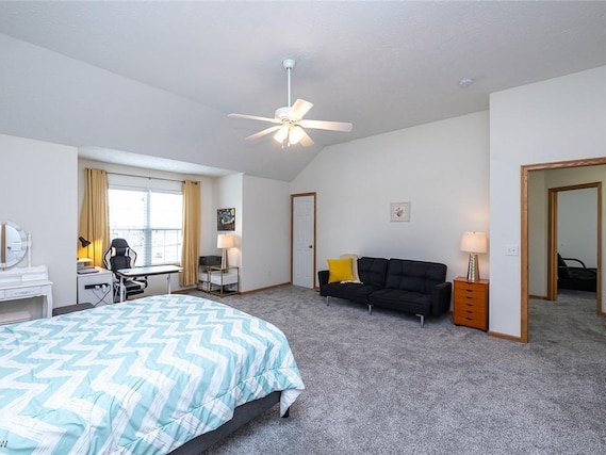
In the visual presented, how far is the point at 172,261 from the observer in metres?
5.95

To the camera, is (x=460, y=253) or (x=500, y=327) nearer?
(x=500, y=327)

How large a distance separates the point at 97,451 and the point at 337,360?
7.33 feet

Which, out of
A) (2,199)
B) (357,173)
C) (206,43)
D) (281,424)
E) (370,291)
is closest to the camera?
(281,424)

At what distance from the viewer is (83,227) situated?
462 centimetres

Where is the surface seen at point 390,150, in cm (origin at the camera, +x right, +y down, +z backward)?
(157, -139, -534)

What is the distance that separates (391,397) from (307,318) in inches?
82.9

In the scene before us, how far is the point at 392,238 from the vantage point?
5349mm

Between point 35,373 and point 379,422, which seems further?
point 379,422

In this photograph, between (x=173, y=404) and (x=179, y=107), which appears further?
(x=179, y=107)

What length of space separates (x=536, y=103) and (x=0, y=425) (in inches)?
201

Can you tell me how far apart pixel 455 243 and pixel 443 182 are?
0.99m

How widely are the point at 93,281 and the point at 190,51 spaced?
328cm

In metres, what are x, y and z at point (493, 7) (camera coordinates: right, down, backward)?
(1.45, -1.67, -2.29)

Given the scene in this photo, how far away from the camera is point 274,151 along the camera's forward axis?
18.3ft

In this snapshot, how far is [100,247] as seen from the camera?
189 inches

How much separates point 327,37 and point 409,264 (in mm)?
3596

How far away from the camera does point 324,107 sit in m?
3.99

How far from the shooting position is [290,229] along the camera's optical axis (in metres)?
6.90

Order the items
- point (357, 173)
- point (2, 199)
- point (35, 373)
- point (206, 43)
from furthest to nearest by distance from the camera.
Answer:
point (357, 173)
point (2, 199)
point (206, 43)
point (35, 373)

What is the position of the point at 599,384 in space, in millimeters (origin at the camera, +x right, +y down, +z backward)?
(2563, 1360, -2655)

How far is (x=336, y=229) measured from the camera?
608 centimetres

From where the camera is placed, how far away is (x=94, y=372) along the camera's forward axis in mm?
1385
